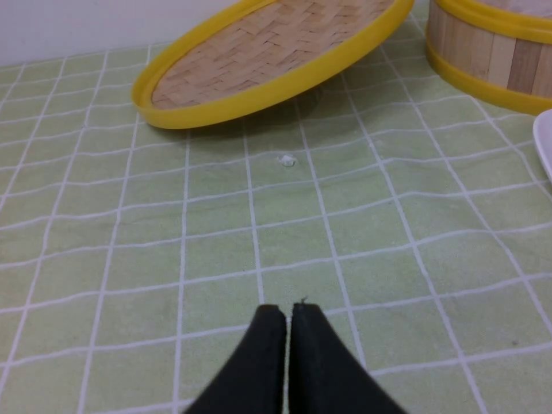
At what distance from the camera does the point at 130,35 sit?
614 millimetres

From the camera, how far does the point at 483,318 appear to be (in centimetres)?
27.6

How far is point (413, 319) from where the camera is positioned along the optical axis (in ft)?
0.921

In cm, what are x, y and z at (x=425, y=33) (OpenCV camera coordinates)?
(15.5, -18.1, 54.3)

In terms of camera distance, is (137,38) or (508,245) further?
(137,38)

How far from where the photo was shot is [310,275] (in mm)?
313

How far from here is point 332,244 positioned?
33.1 cm

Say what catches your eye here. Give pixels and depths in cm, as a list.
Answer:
- green checked cloth (251, 230): 35.0 cm
- woven lid (275, 52): 51.0 cm
- steamer basket (532, 63): 39.1 cm

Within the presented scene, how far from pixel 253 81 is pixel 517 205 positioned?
252 millimetres

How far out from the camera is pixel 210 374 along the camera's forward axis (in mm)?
271

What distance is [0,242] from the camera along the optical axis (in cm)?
37.2

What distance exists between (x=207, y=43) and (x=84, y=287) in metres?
0.335

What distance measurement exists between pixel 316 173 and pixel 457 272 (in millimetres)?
132

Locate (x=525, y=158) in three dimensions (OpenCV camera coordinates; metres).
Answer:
(0.177, -0.034, 0.370)

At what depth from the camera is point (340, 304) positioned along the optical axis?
0.964ft

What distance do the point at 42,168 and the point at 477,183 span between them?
346mm

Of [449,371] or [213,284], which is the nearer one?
[449,371]

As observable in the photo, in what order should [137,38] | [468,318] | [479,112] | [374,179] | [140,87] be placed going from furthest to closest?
[137,38], [140,87], [479,112], [374,179], [468,318]
